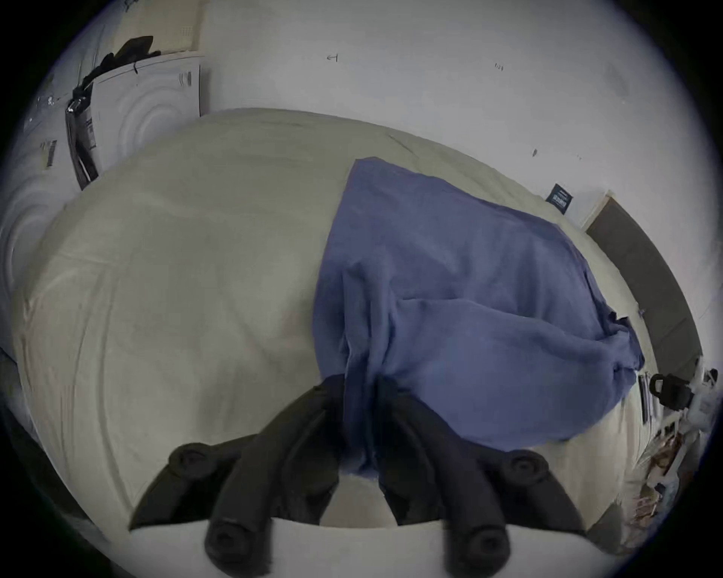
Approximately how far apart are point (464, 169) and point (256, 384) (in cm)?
62.2

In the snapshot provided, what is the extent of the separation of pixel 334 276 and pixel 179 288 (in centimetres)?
12.0

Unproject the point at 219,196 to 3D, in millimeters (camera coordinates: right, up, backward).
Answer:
(-156, 102, -186)

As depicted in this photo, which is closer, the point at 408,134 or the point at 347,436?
the point at 347,436

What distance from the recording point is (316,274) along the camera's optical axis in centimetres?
15.4

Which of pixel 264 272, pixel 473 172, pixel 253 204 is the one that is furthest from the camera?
pixel 473 172

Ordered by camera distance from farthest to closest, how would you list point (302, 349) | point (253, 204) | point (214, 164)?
1. point (214, 164)
2. point (253, 204)
3. point (302, 349)

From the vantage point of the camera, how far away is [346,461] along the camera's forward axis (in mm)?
81

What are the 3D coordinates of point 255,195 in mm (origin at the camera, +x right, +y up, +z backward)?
(-114, 101, -197)

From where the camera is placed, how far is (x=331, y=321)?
0.134 meters

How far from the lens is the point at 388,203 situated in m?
0.228

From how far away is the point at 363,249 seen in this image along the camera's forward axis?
7.17 inches

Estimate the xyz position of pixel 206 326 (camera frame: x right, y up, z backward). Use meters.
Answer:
(-0.099, -0.023, -0.112)

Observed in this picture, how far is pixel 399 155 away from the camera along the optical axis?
384mm

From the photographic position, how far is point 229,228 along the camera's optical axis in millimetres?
162

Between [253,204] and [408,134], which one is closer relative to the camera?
[253,204]

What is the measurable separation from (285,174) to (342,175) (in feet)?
0.246

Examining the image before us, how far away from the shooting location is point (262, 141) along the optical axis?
30.8 centimetres

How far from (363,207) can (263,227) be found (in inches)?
4.14

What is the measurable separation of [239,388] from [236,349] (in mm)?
24

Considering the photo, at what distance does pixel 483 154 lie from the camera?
73.2 centimetres

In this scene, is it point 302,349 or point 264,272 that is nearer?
point 302,349

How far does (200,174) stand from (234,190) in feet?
0.307
